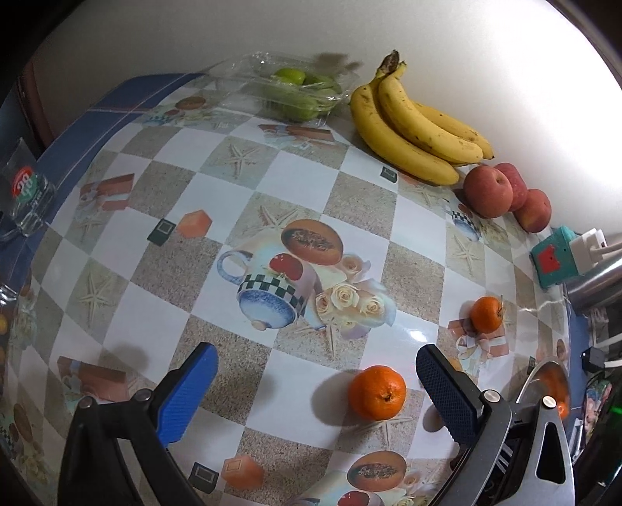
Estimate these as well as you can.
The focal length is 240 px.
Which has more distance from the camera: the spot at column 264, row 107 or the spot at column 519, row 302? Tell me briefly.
It's the spot at column 264, row 107.

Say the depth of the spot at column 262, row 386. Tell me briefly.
About 5.9 inches.

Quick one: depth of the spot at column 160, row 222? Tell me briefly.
It's about 6.9 inches away.

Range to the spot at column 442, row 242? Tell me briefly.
8.8 inches from the camera.

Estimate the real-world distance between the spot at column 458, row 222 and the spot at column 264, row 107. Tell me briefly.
Looks like 11.4 inches.

